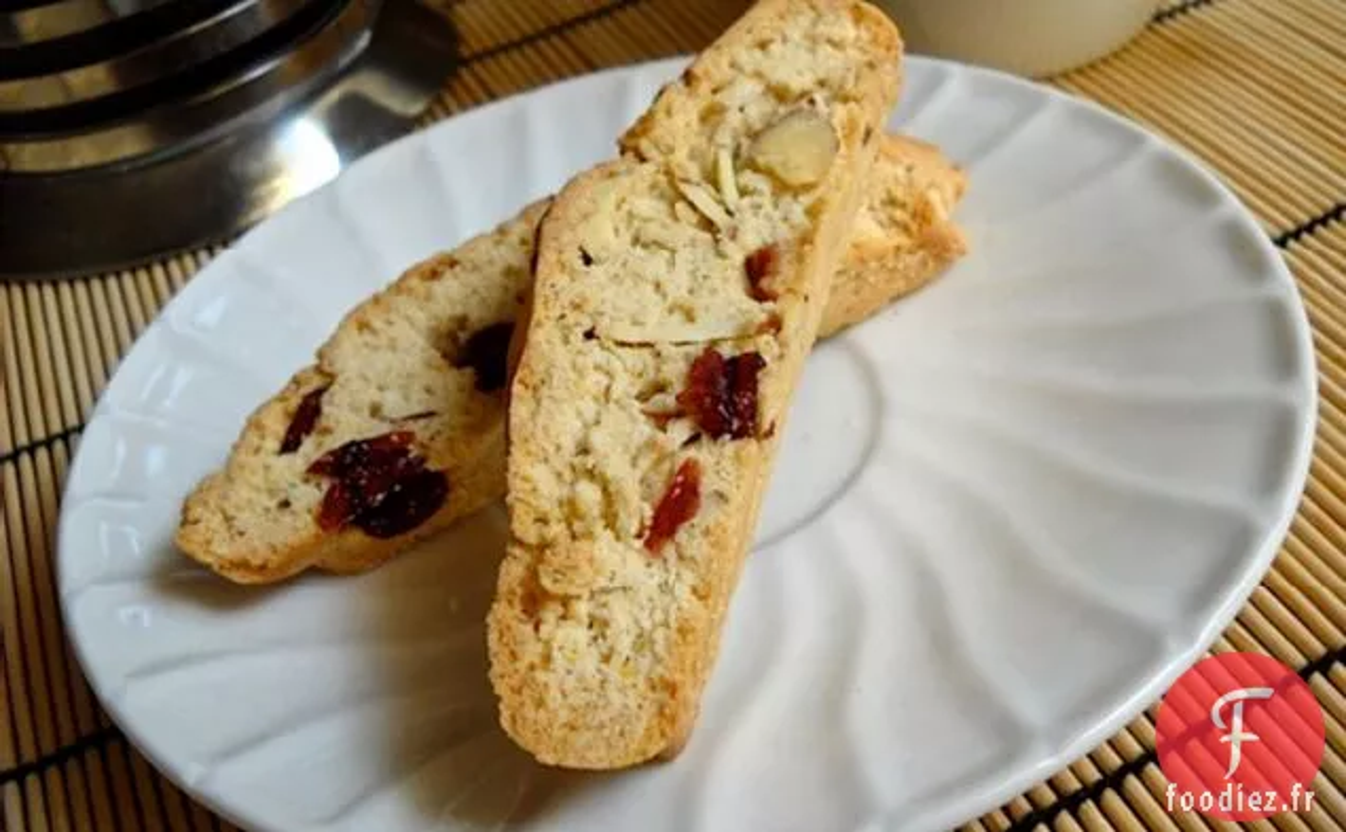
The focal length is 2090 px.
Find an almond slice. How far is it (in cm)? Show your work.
Position in the image: (794, 149)
Edge pixels: (748, 159), (837, 140)
Apparent size = √((837 - 748)² + (159 - 140)²) = 91 px
Actual size ≈ 1.1 cm
Depth = focal length × actual size / apparent size = 2090 × 1.1 / 91 = 25.3 cm
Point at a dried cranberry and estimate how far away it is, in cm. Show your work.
Position in the image: (377, 485)
Edge pixels: (310, 471), (447, 487)
Apparent size = √((447 - 310)² + (487 - 471)²) = 138 px
Actual size ≈ 1.7 cm
Depth = focal length × actual size / apparent size = 2090 × 1.7 / 138 = 25.7 cm
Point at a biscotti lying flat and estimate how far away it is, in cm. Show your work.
Position in the image: (464, 380)
Edge pixels: (185, 507), (959, 176)
Apparent size = √((959 - 185)² + (507 - 176)²) = 842 px
Actual size ≈ 10.8 cm
Depth = focal length × actual size / apparent size = 2090 × 10.8 / 842 = 26.8 cm
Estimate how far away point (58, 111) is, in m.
0.326
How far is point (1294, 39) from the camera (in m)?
0.327
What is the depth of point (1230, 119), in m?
0.313
